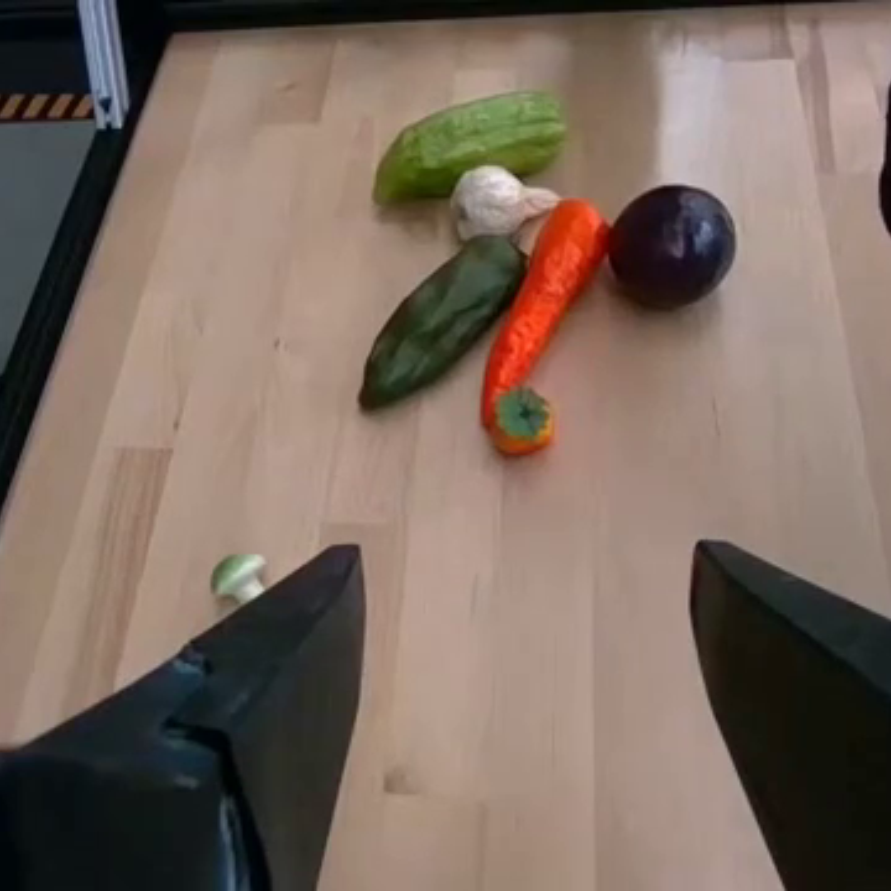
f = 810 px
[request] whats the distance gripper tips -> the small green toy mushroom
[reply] 31.5 cm.
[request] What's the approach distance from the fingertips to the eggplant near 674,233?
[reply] 35.2 cm.
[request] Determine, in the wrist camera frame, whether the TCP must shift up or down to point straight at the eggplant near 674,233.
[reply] Up.
